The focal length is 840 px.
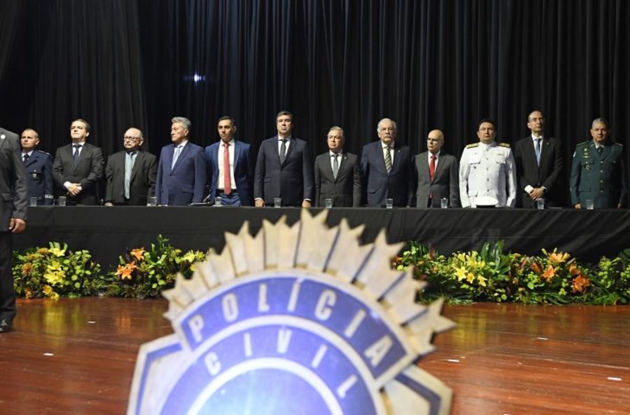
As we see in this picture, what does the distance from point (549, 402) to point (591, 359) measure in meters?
0.89

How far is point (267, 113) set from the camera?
868 cm

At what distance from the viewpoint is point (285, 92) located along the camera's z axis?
28.2ft

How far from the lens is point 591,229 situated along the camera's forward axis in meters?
5.54

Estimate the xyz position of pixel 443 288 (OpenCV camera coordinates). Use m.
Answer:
(0.81, 0.51, 5.30)

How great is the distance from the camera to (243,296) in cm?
102

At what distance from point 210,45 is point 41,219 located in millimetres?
3661

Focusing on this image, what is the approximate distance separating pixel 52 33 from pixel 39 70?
15.8 inches

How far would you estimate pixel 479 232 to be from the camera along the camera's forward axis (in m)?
5.51

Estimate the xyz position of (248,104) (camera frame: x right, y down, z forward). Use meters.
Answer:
(-0.69, -1.06, 8.74)

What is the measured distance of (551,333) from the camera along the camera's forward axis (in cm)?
408

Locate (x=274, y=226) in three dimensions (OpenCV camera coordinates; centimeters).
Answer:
(-5, 2, 102)

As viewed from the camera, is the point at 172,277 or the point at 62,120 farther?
the point at 62,120

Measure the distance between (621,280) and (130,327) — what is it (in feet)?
10.3

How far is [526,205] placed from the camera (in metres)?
6.52

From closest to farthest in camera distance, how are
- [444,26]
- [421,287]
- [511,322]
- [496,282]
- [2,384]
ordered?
[421,287] → [2,384] → [511,322] → [496,282] → [444,26]

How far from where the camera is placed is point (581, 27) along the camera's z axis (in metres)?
7.55

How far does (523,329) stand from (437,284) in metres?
1.09

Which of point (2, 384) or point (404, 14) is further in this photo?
point (404, 14)

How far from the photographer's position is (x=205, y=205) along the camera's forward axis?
5.84 metres

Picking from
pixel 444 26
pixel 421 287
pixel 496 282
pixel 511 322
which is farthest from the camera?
pixel 444 26

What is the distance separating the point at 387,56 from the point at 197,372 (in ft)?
24.6
